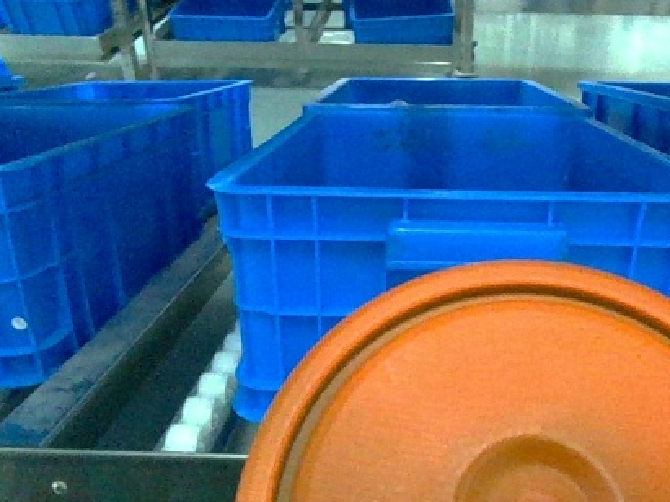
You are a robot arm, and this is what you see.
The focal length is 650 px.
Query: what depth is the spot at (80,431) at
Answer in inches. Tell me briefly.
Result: Close to 17.5 inches.
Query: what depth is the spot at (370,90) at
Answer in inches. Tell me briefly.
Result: Close to 49.0 inches.
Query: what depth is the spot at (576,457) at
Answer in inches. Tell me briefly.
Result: Close to 3.1 inches.
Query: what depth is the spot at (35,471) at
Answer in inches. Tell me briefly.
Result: Close to 15.9 inches.
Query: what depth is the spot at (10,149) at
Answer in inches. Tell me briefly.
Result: Close to 35.3 inches.
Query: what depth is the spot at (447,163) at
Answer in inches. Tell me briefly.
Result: Close to 31.3 inches.
